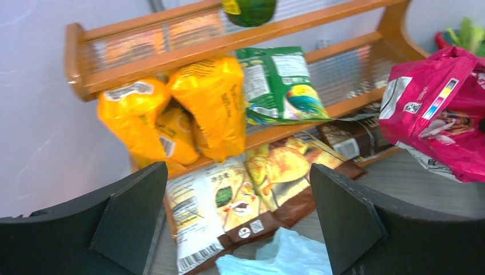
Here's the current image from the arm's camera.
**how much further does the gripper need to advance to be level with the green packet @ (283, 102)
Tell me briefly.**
Still 0.181 m.

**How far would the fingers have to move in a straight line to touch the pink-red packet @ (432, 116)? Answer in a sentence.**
I'd put it at 0.205 m.

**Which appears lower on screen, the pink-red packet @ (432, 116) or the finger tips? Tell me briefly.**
The finger tips are lower in the image.

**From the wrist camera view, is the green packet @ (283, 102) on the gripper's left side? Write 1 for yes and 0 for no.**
0

